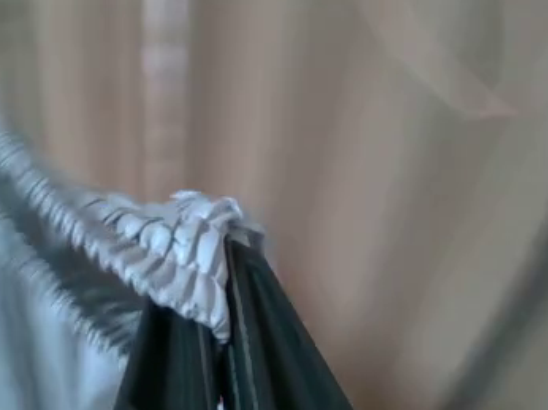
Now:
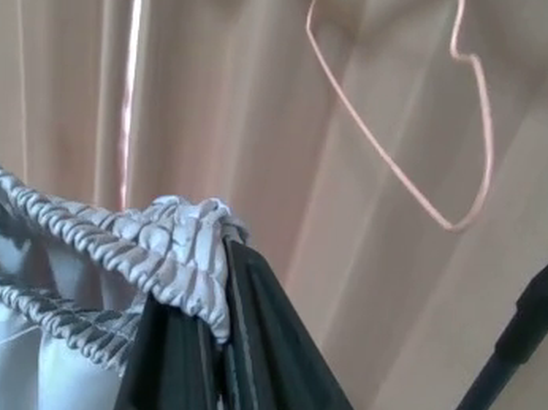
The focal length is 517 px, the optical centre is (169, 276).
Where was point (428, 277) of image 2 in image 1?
[474, 189]
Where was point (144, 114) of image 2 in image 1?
[182, 44]
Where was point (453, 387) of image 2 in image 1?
[501, 299]
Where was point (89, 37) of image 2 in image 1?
out of view
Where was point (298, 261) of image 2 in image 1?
[341, 183]
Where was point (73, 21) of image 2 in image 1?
out of view
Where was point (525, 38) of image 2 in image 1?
out of view
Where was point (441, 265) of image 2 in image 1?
[487, 175]
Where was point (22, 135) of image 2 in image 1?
[63, 77]
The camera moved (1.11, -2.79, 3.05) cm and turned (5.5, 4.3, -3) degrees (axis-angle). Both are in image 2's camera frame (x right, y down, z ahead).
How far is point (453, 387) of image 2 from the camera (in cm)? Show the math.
Same point in image 1: (501, 299)
Lens distortion: small
Without the rotation = (501, 299) rotated by (-5.5, -4.3, 3) degrees = (449, 363)
Shift in y = 363 − 387 = -24 px
Pixels from centre = 363 − 276 = 87 px
Depth = (focal length × move down − pixels from centre × move ahead) ÷ shift = (517 × (-2.79) − 87 × 3.05) ÷ (-24) = (-1442.43 − 265.35) ÷ (-24) = -1707.78 ÷ (-24) = 71.2 cm
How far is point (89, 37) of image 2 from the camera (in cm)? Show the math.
Same point in image 1: out of view, so can't triangulate
Estimated depth ≈ 68.9 cm
